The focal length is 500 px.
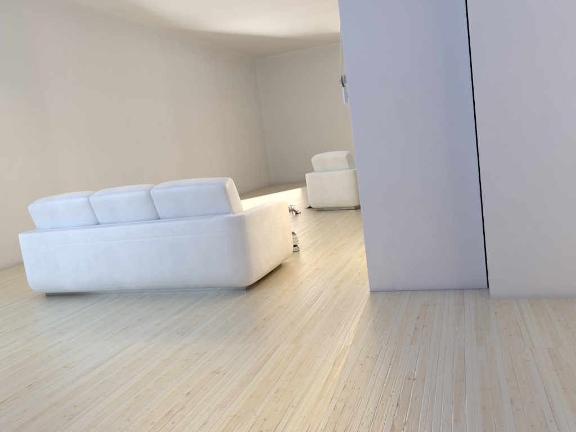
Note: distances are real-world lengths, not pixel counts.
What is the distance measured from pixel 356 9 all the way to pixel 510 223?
153cm

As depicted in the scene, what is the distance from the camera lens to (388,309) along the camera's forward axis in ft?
9.43

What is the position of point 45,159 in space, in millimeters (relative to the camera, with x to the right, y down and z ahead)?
(-3272, -762, 6724)

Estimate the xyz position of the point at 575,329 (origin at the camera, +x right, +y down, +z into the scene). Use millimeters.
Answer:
(1324, 522, 2296)

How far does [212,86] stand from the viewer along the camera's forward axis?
37.7 feet

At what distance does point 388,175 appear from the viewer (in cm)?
309

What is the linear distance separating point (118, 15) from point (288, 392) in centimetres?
811

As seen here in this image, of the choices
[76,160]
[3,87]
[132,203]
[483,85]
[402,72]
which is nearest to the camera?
[483,85]

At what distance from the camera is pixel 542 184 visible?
2.65m

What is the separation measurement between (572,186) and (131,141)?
24.0 ft

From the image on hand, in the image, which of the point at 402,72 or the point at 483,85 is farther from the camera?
the point at 402,72

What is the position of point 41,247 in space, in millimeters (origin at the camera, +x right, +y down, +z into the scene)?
(-2028, 257, 4101)

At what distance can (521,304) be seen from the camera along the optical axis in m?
2.69

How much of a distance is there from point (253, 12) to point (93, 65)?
3235 millimetres

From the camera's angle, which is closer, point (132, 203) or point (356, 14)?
point (356, 14)

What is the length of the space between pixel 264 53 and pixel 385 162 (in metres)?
11.1

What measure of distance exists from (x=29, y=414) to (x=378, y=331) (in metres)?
1.66

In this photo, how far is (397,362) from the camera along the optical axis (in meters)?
2.19

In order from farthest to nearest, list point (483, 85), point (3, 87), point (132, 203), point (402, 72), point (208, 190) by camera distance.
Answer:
point (3, 87) → point (132, 203) → point (208, 190) → point (402, 72) → point (483, 85)

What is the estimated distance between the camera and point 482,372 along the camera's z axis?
2.01 meters

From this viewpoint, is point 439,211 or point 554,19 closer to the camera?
point 554,19

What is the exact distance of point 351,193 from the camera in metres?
7.05

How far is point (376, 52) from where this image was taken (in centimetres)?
299
